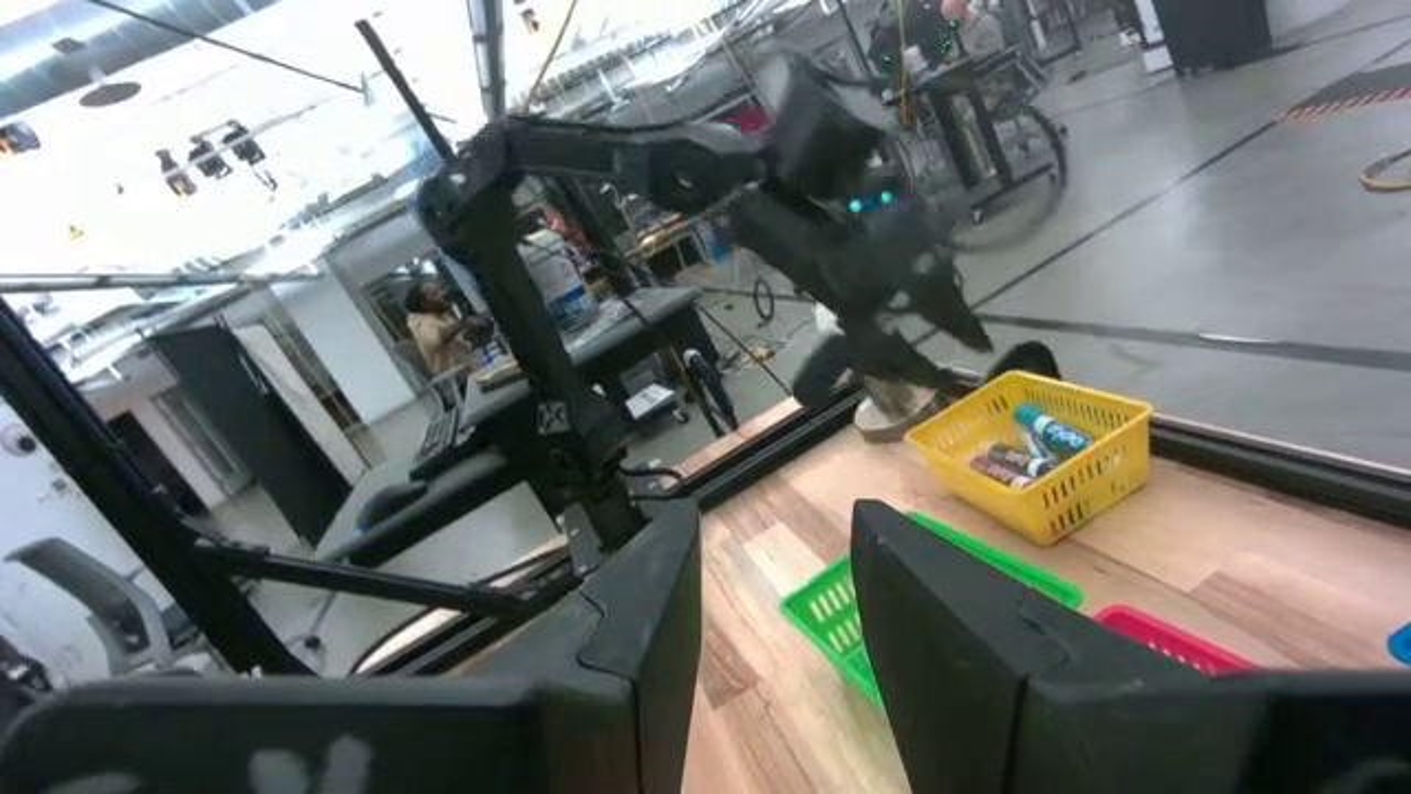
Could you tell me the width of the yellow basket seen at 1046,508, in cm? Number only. 12.3
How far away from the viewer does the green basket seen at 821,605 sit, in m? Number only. 0.467
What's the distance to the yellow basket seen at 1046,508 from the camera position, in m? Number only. 0.457
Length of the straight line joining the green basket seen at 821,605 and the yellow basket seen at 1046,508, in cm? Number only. 15.8
